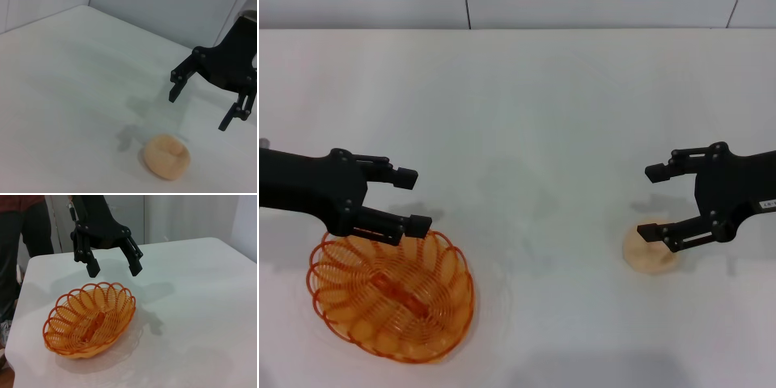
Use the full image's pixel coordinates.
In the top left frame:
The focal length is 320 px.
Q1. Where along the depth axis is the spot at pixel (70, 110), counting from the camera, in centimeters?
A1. Looks like 48.0 centimeters.

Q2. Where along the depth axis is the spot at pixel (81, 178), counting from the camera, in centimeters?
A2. Looks like 37.7 centimeters.

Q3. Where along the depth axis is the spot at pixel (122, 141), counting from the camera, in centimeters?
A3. Looks like 45.8 centimeters.

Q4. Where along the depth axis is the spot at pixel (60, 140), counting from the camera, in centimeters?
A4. Looks like 41.9 centimeters.

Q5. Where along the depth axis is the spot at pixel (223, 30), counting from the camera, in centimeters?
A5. Looks like 86.5 centimeters.

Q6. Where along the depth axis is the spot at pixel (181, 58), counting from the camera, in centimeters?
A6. Looks like 81.2 centimeters.

